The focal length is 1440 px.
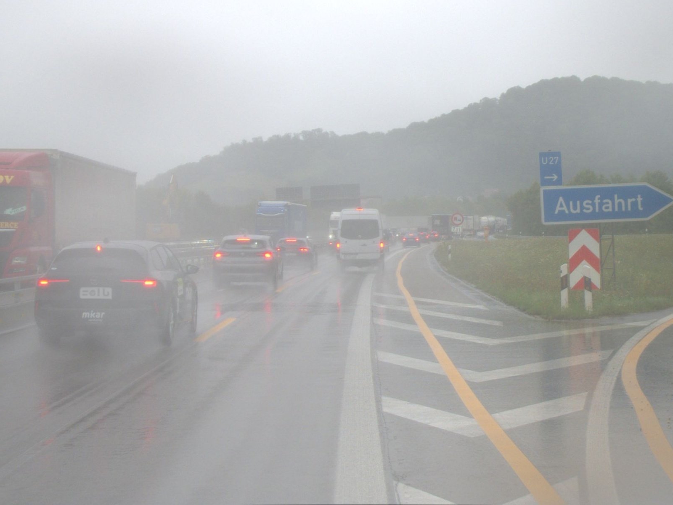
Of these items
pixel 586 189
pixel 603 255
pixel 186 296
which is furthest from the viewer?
pixel 586 189

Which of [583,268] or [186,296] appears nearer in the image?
[186,296]

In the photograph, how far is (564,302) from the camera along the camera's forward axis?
28461 millimetres

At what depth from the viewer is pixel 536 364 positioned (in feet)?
93.6

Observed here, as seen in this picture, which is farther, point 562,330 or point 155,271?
point 562,330

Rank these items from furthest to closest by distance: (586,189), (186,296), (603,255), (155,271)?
(586,189)
(603,255)
(186,296)
(155,271)

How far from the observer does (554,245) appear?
28537 millimetres

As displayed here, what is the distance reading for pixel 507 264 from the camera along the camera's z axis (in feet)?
94.0

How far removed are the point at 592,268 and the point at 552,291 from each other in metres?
0.92

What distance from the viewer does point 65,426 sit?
58.1 feet

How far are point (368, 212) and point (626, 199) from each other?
74.2ft

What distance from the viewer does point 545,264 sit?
28518 mm

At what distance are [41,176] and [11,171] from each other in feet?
2.93

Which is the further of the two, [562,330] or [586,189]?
[586,189]

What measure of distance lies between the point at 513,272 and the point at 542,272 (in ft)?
1.86

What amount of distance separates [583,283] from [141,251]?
12.9m

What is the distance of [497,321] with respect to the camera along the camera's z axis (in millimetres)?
28670

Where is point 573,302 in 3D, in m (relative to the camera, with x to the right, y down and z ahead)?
(4.70, 0.98, 28.45)

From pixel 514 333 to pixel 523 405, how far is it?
4.62 feet

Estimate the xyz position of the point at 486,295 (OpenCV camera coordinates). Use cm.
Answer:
(299, 85, 2870)

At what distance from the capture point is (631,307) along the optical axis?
28.1m

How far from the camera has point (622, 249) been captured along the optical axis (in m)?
28.3

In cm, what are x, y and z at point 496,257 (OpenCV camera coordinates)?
(319, 11, 2870)
